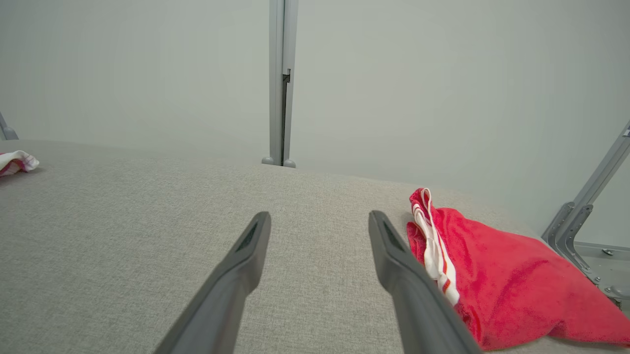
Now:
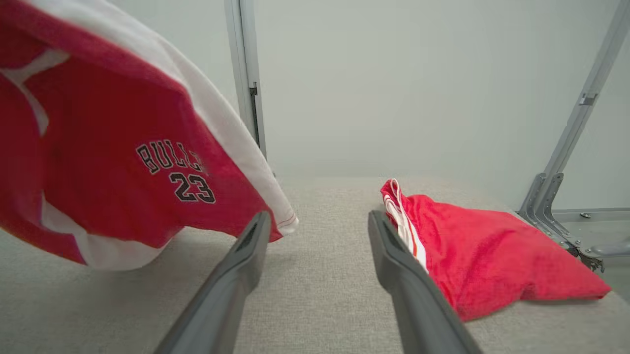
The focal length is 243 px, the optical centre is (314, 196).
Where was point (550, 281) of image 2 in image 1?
[582, 321]
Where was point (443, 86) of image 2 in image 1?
[483, 97]
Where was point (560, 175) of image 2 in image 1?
[589, 206]
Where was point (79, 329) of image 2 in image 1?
[92, 297]
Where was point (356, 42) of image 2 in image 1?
[399, 40]
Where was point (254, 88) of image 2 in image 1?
[287, 75]
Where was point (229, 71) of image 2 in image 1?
[265, 55]
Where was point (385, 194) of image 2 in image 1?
[414, 203]
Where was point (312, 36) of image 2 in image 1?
[354, 28]
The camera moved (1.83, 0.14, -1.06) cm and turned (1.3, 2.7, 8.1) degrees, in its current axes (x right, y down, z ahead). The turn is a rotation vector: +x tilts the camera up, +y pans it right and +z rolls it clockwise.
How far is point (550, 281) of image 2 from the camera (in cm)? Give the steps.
Match in image 1: (582, 321)
Lens distortion: too large to triangulate
Depth ≈ 21.6 cm
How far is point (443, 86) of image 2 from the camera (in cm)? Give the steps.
Match in image 1: (483, 97)
Lens distortion: small
Without the rotation = (483, 97) rotated by (-1.3, -2.7, -8.1) degrees = (451, 85)
Parallax in x = 451 - 443 = 8 px, too small to triangulate
Depth ≈ 68.5 cm
